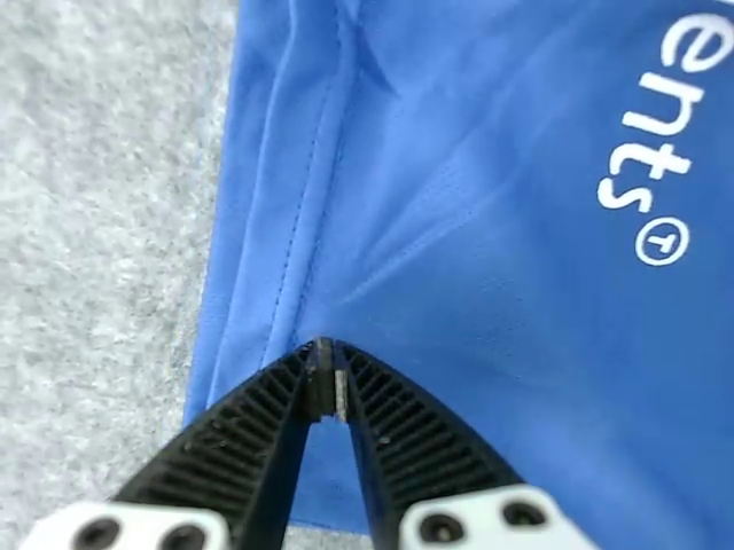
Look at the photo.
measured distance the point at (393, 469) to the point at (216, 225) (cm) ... 7.3
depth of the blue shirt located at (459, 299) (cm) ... 13.2
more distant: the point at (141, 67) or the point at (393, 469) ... point at (141, 67)
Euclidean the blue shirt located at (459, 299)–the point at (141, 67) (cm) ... 9.2
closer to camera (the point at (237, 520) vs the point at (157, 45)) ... point at (237, 520)
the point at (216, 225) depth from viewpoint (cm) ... 12.8
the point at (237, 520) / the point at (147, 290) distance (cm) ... 7.5
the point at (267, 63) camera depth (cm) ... 11.4
